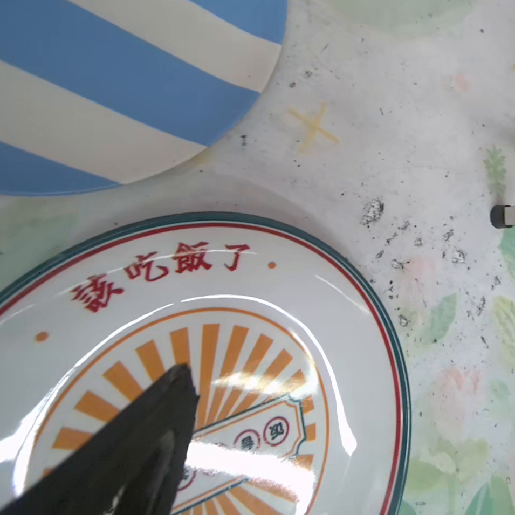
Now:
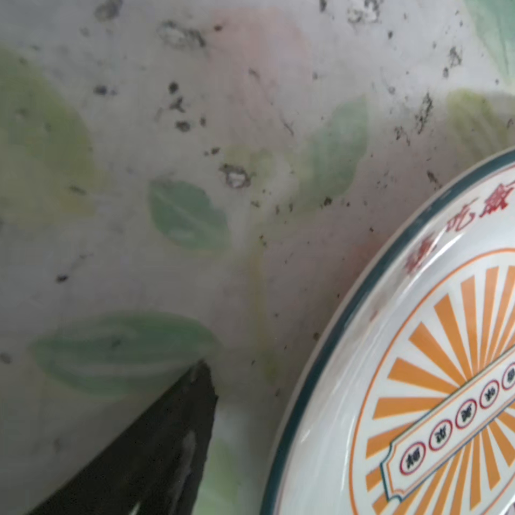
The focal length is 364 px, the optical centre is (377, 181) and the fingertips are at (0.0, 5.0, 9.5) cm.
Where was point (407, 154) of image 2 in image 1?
[472, 325]
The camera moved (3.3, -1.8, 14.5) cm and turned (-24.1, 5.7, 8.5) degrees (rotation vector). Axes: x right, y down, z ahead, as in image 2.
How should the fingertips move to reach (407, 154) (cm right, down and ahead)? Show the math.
Same point in image 1: (472, 325)
Lens distortion: small, but non-square pixels can throw off triangulation
Depth ≈ 12.0 cm
Right of the camera = (x − centre x) × depth ÷ focal length = (407 − 377) × 12.0 ÷ 364 = 1.0 cm
Down from the camera = (y − centre y) × depth ÷ focal length = (154 − 181) × 12.0 ÷ 364 = -0.9 cm
Offset = (right, down, depth) − fingertips = (1.0, -0.9, 12.0) − (0.0, 5.0, 9.5) = (1.0, -5.9, 2.5) cm
Is that point where the fingertips would close? no
